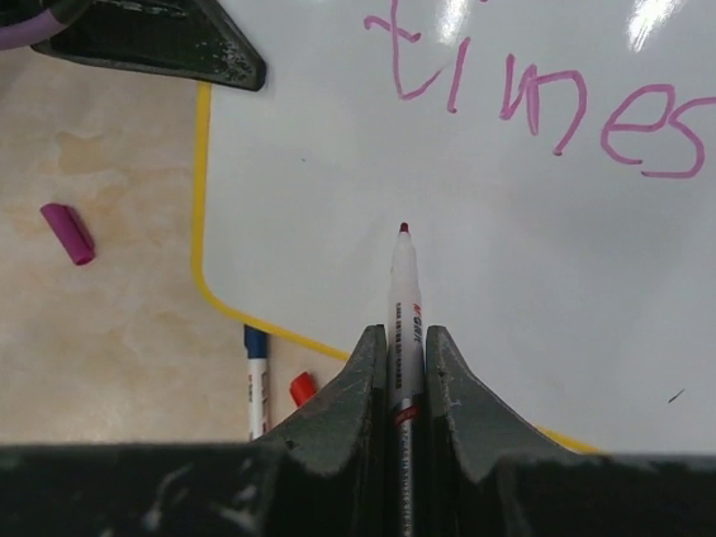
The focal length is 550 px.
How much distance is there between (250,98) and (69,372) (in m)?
0.21

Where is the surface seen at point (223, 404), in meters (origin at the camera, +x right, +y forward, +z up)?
(-0.075, 0.326, -0.078)

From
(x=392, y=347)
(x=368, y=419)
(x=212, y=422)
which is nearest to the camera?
(x=368, y=419)

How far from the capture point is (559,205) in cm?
21.3

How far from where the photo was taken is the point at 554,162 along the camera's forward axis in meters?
0.20

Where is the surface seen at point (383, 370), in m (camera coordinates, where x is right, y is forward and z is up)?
(0.005, 0.106, -0.020)

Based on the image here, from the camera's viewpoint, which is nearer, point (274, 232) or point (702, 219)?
point (702, 219)

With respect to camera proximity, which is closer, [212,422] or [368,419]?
[368,419]

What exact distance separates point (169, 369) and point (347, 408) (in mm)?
271

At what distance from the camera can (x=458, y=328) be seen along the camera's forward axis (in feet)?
0.86

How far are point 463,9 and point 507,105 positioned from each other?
1.48 inches

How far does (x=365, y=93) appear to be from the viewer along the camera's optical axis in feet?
0.71

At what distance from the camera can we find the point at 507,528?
30 millimetres

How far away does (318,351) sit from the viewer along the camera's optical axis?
0.992ft

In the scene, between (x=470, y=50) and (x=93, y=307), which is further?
(x=93, y=307)

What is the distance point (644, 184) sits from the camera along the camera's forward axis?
0.20m

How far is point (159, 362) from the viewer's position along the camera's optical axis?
0.34 m

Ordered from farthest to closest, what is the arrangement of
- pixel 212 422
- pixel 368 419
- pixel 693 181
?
pixel 212 422 > pixel 693 181 > pixel 368 419

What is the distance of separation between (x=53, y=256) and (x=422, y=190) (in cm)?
24.6

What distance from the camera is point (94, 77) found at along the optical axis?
37.7cm

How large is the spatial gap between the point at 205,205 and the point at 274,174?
43mm

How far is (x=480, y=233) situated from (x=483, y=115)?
0.169 feet

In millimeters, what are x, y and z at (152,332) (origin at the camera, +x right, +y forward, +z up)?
(-119, 339, -38)
